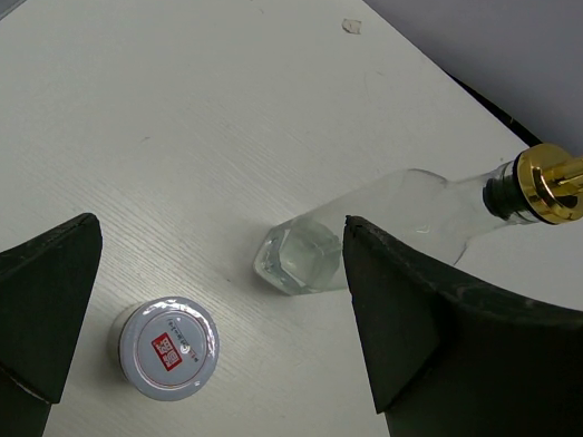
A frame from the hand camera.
Looking down the gripper's axis, how far ahead of the tips is the small round container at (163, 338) (cm)? Reply in plain English. Estimated 0.9 cm.
How much do the fingers need to go left or right to get in line with the small round container (cm)? Reply in plain English. It's 3.9 cm left.
